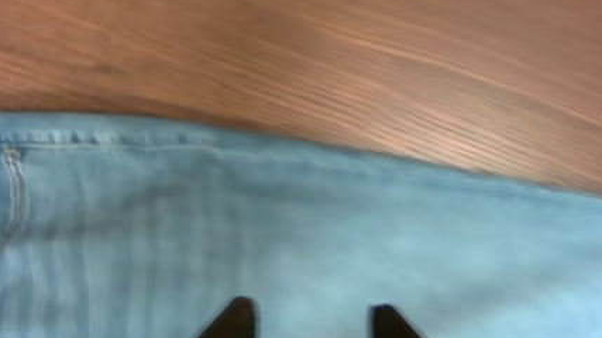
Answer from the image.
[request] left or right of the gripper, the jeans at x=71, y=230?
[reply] left
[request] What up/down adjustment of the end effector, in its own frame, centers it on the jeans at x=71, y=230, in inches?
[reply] down 4.7
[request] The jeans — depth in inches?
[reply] 13.0
